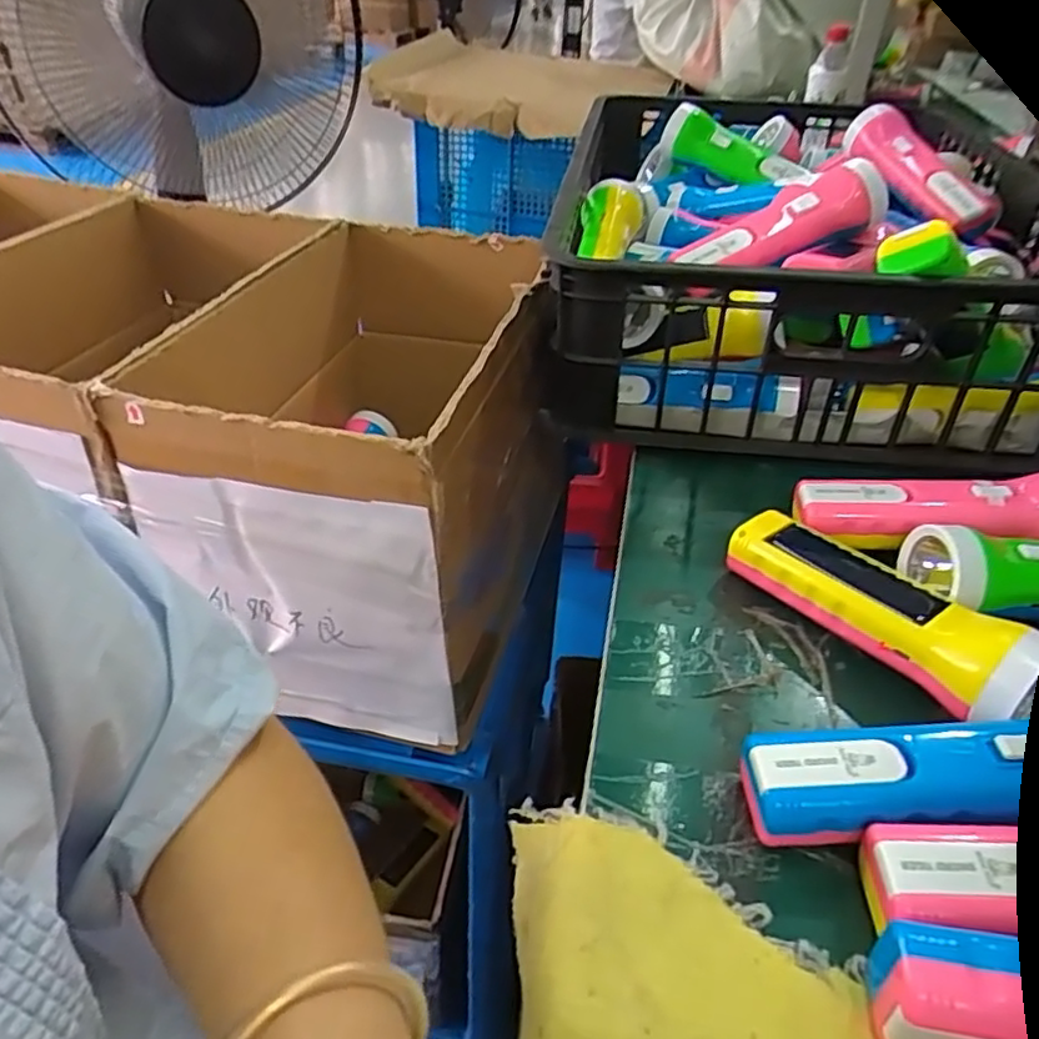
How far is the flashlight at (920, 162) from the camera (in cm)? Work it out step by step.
Opposite edges: (855, 117), (989, 228)
Actual span ≈ 15.0 cm
Apparent span = √((989 - 855)² + (228 - 117)²) = 174 px
Focal length ≈ 760 px
Distance from the camera = focal length × actual span / apparent span = 760 × 15.0 / 174 = 65.5 cm
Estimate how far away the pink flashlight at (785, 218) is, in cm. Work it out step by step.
Opposite edges: (669, 261), (878, 171)
Actual span ≈ 17.1 cm
Apparent span = √((878 - 669)² + (261 - 171)²) = 228 px
Distance from the camera = focal length × actual span / apparent span = 760 × 17.1 / 228 = 57.0 cm
